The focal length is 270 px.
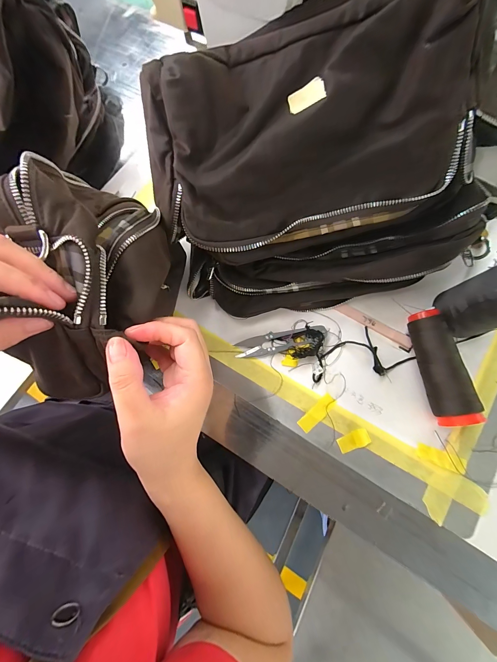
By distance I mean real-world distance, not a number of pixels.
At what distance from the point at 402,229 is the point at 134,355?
0.901 feet

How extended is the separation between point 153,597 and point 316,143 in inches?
14.58

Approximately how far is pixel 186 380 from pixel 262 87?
23.1 cm

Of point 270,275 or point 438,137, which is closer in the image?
point 438,137

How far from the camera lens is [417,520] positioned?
0.263 m

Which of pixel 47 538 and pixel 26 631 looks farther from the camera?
pixel 47 538

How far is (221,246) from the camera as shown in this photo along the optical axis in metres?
0.235

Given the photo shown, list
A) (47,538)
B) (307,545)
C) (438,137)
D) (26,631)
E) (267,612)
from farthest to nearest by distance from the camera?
1. (307,545)
2. (267,612)
3. (438,137)
4. (47,538)
5. (26,631)

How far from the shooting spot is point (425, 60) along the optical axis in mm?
187

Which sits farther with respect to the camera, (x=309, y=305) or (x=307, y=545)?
(x=307, y=545)

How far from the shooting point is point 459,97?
19.3 cm

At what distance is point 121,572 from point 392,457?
9.93 inches

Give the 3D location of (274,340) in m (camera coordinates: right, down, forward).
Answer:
(0.030, 0.010, 0.315)

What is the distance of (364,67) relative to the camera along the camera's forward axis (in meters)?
0.197

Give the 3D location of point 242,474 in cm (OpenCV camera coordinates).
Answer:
(-0.9, 22.7, 43.0)

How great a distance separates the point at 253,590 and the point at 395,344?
27.5cm

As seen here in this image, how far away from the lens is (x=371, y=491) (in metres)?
0.273

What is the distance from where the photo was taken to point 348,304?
0.320 meters

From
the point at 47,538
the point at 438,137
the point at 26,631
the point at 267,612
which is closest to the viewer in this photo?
the point at 26,631

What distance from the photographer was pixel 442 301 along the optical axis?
291mm

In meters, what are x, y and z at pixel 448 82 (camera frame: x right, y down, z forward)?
(0.139, -0.173, 0.189)

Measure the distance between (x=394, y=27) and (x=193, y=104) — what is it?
14.5cm

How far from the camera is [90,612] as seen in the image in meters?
0.146
